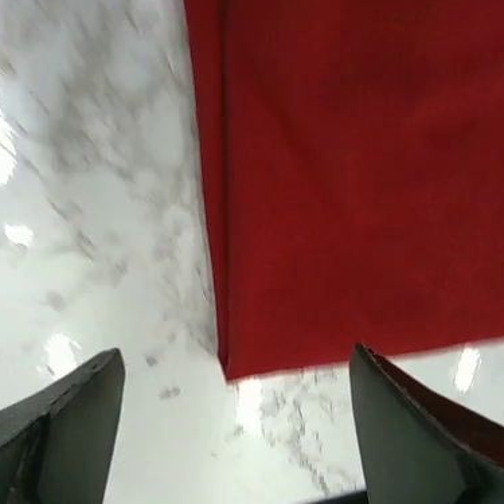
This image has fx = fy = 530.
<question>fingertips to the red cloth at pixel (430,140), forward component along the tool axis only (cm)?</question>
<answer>10.2 cm.</answer>
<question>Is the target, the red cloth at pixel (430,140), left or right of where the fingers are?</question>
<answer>Right.</answer>
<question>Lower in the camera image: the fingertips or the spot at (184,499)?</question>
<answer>The spot at (184,499).</answer>
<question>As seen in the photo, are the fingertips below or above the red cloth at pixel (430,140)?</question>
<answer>Below.</answer>
